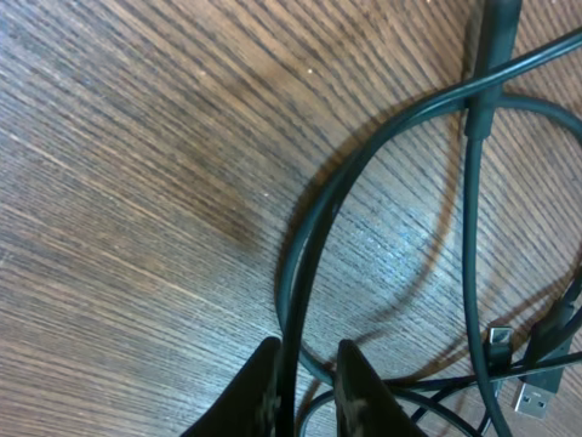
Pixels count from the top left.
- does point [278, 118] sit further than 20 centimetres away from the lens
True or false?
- False.
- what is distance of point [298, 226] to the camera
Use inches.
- Estimated at 4 inches.
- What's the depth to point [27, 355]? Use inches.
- Looks like 4 inches.
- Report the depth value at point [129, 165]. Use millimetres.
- Around 91 millimetres.
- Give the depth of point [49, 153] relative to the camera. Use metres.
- About 0.09 metres from the camera.
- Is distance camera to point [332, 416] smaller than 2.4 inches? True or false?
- False.
